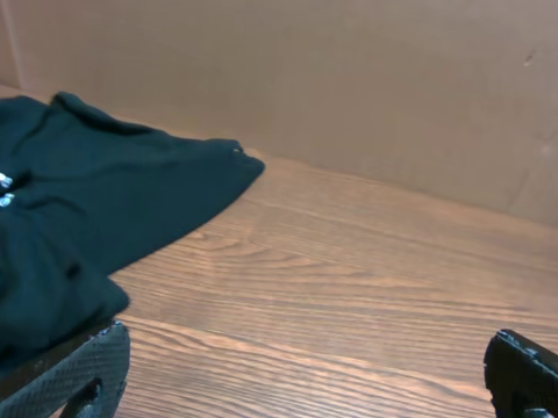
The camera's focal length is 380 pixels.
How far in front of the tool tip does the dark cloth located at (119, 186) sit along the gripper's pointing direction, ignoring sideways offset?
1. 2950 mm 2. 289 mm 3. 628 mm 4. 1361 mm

2

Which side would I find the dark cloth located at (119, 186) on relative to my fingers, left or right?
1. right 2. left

2

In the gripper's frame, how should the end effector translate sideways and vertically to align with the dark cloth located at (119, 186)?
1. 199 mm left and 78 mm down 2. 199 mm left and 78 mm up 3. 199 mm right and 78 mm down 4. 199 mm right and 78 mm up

1

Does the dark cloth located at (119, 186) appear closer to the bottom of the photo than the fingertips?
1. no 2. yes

1

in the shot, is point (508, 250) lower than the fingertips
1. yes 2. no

2

